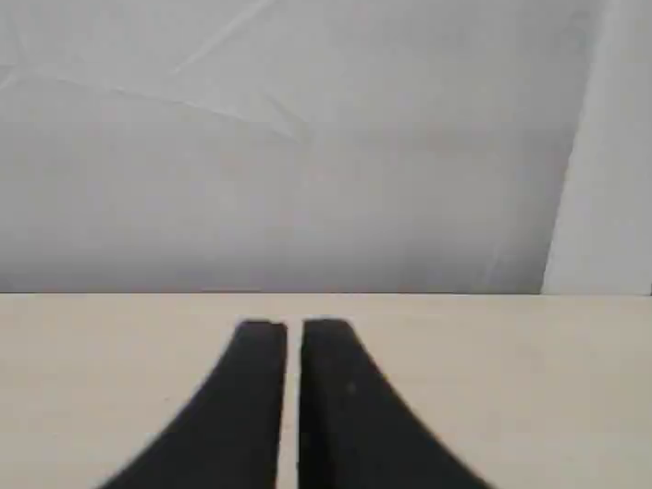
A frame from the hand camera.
### Distance from the surface at (100,475) to the pale cloth backdrop located at (150,90)?
33.8 centimetres

### Depth estimate for the pale cloth backdrop located at (150,90), please.
68.3 centimetres

### From where the camera is, is the surface at (505,415) the more distant one compared to the surface at (39,311)? Return a boolean.
false

### What distance separates the surface at (100,475) from the camera?
46.7 centimetres

